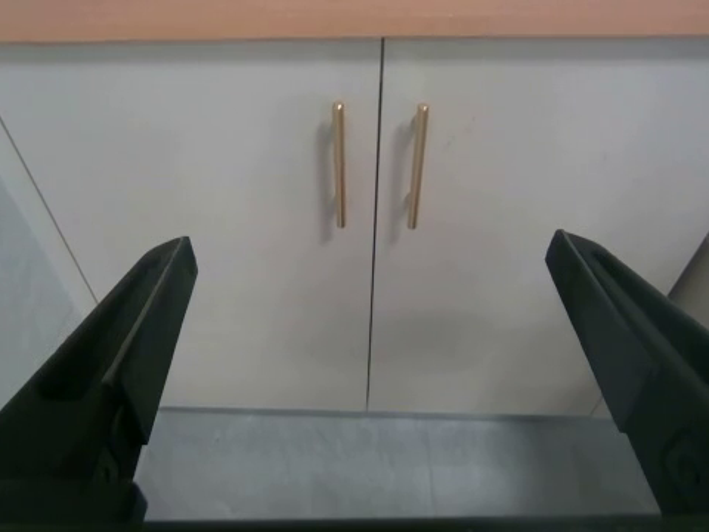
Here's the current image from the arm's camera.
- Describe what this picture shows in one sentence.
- Two closed white cabinet doors with gold-coloured bar handles sit below a light wooden edge and above a grey surface, with dark gripper fingers on either side of the view.
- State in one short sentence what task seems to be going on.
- The gripper seems to be facing the closed cabinet, possibly to open it.
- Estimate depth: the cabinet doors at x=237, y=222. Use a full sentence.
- The camera sees the cabinet doors at x=237, y=222 at a depth of 558 millimetres.
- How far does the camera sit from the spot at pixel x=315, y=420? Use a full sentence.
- Relative to the camera, the spot at pixel x=315, y=420 sits at a depth of 953 millimetres.
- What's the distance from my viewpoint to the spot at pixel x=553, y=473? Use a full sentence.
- From the lens, the spot at pixel x=553, y=473 is about 884 millimetres away.
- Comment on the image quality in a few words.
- Slightly soft, with dim, muted lighting.
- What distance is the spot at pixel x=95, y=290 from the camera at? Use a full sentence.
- The camera is separated from the spot at pixel x=95, y=290 by 647 millimetres.
